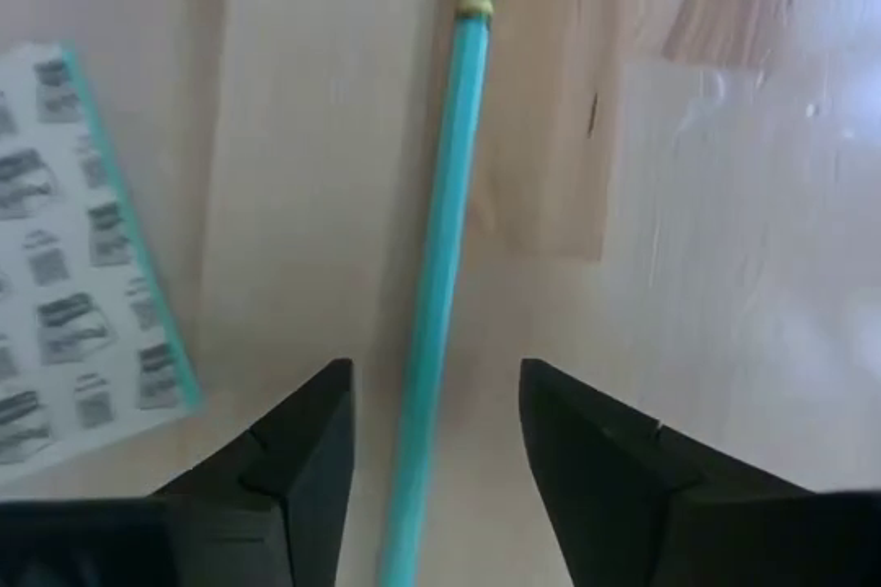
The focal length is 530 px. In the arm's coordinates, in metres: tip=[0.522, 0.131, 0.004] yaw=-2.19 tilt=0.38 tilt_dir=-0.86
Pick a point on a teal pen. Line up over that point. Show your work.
Teal pen: pixel (442, 245)
Where the gripper would land: (449, 376)
Gap right in the image ≈ -0.002 m
Gap up in the image ≈ 0.028 m
Image right, in the arm's axes = (cos(yaw), sin(yaw)) = (cos(-2.19), sin(-2.19)) = (-0.580, -0.814)
Image up, in the arm's axes = (-sin(yaw), cos(yaw)) = (0.814, -0.580)
Move = gap right × image right + gap up × image up = -0.002 × (-0.580, -0.814) + 0.028 × (0.814, -0.580) = (0.024, -0.015) m
Target = tip + move = (0.522, 0.131) + (0.024, -0.015) = (0.546, 0.116) m
Distance to move = √(0.024² + (-0.015)²) = 0.028 m
Lined up already (within 0.02 m)? 0.028 ≥ 0.02, so no
